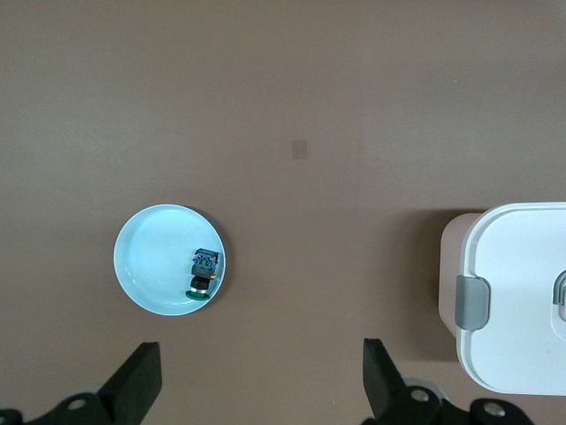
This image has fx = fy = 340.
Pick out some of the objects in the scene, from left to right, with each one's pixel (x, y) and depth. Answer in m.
- light blue plate: [154, 251]; 0.572 m
- small toy figure: [205, 261]; 0.546 m
- white plastic storage box: [502, 277]; 0.403 m

